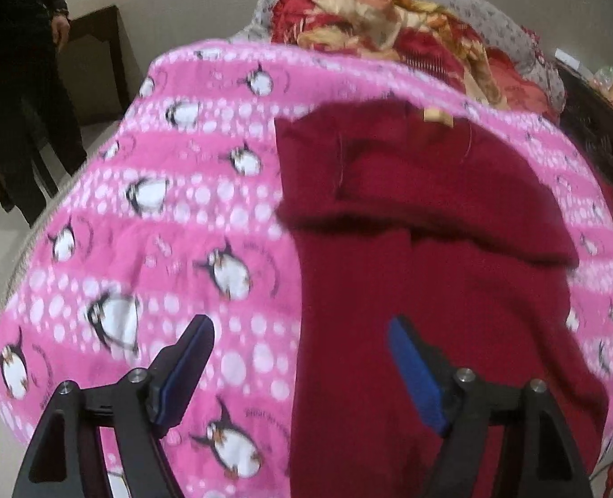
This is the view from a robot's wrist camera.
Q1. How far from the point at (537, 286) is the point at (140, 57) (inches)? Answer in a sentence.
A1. Measured point to point, the point at (140, 57) and the point at (537, 286) are 75 in apart.

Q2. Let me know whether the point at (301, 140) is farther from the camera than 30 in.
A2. no

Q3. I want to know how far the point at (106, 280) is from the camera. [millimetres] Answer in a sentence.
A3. Looking through the camera, the point at (106, 280) is about 194 mm away.

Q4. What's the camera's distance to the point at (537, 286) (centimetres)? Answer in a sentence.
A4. The point at (537, 286) sits 22 cm from the camera.

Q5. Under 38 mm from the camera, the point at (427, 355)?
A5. no

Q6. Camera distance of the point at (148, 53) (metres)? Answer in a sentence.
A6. The distance from the camera to the point at (148, 53) is 1.10 m.

